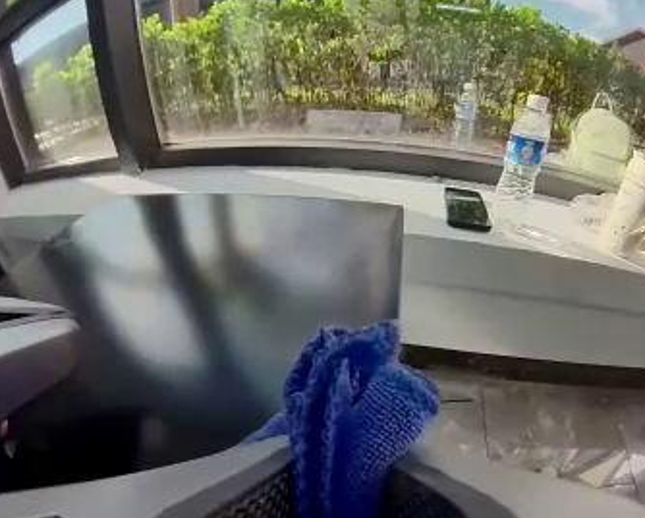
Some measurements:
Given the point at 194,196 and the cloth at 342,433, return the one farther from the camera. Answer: That would be the point at 194,196.
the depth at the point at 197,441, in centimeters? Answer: The depth is 11.9 centimeters.
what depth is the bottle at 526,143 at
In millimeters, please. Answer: 394 millimeters, roughly.
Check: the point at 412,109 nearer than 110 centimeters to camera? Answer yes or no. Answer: yes
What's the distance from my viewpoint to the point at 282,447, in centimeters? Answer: Depth: 7.6 centimeters.
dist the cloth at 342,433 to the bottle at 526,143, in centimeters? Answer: My estimate is 50.9 centimeters.
